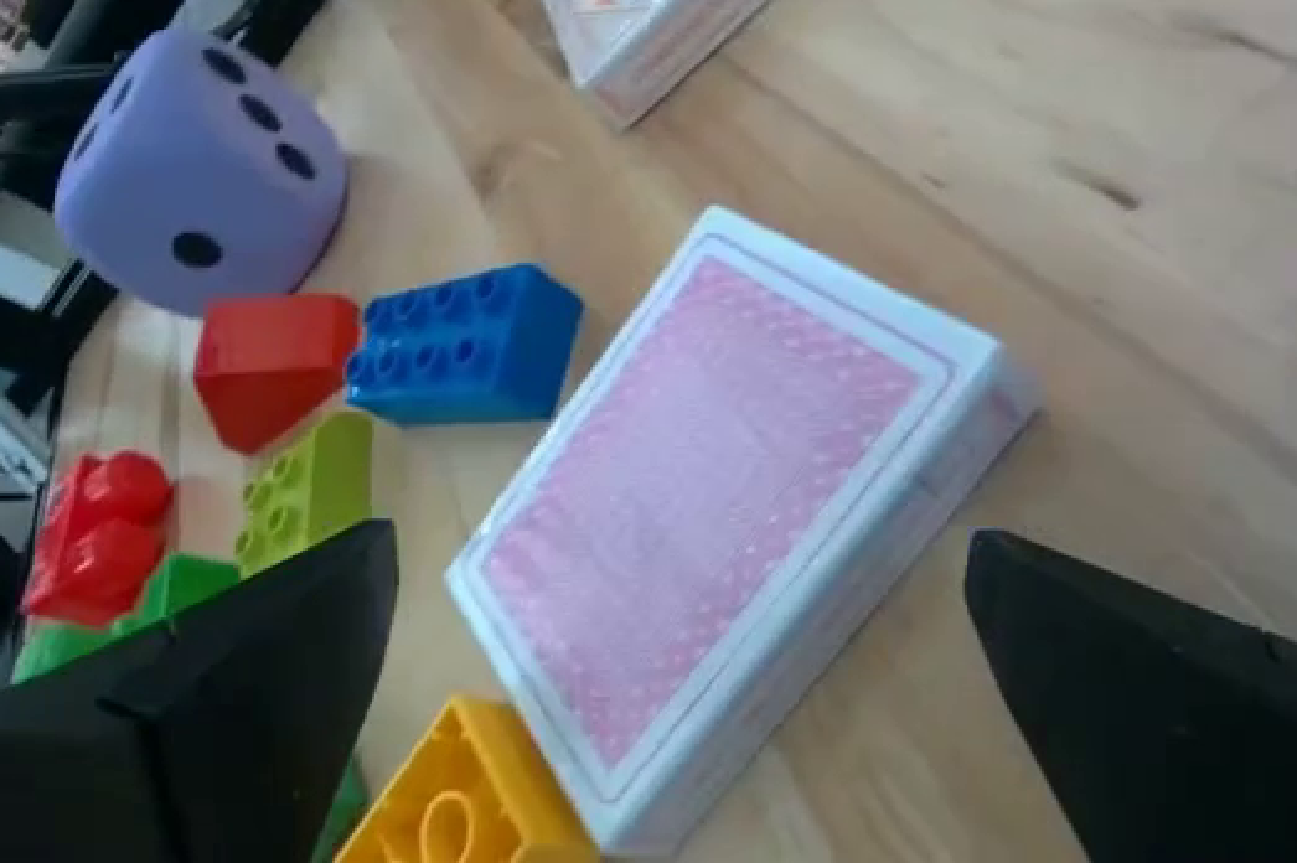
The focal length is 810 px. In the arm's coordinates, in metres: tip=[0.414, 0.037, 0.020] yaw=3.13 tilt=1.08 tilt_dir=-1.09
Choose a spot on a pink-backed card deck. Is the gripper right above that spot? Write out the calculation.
Pink-backed card deck: at (784, 427)
Going straight down, the gripper lands at: (733, 576)
Gap right in the picture ≈ 0.012 m
Gap up in the picture ≈ 0.020 m
Picture right, in the arm's axes = (cos(yaw), sin(yaw)) = (cos(3.13), sin(3.13)) = (-1.000, 0.012)
Picture up, in the arm's axes = (-sin(yaw), cos(yaw)) = (-0.012, -1.000)
Move = gap right × picture right + gap up × picture up = 0.012 × (-1.000, 0.012) + 0.020 × (-0.012, -1.000) = (-0.012, -0.020) m
New position = tip + move = (0.414, 0.037) + (-0.012, -0.020) = (0.402, 0.017) m
Length of the move = √((-0.012)² + (-0.020)²) = 0.023 m
Lined up (within 0.02 m)? 0.023 ≥ 0.02, so no
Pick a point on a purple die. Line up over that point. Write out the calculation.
Purple die: at (199, 202)
Going straight down, the gripper lands at: (733, 576)
Gap right in the picture ≈ -0.183 m
Gap up in the picture ≈ 0.170 m
Picture right, in the arm's axes = (cos(yaw), sin(yaw)) = (cos(3.13), sin(3.13)) = (-1.000, 0.012)
Picture up, in the arm's axes = (-sin(yaw), cos(yaw)) = (-0.012, -1.000)
Move = gap right × picture right + gap up × picture up = -0.183 × (-1.000, 0.012) + 0.170 × (-0.012, -1.000) = (0.181, -0.172) m
New position = tip + move = (0.414, 0.037) + (0.181, -0.172) = (0.595, -0.135) m
Length of the move = √(0.181² + (-0.172)²) = 0.250 m
Already lined up (within 0.02 m)? 0.250 ≥ 0.02, so no
